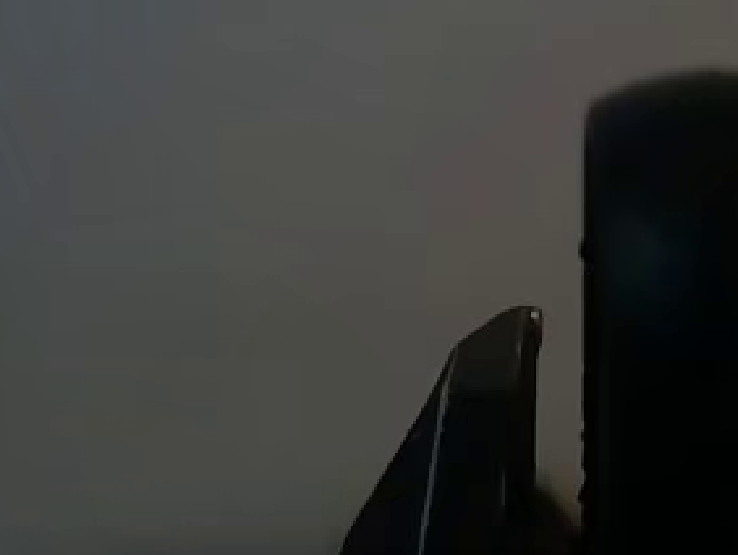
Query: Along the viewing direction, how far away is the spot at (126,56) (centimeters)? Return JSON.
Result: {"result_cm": 42.9}
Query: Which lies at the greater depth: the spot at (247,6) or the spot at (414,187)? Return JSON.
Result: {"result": "spot at (414,187)"}
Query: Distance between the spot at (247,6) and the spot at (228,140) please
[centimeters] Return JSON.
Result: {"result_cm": 6.3}
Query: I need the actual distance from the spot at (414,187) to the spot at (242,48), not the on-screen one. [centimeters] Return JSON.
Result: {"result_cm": 10.2}
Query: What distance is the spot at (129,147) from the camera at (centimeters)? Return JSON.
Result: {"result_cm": 45.7}
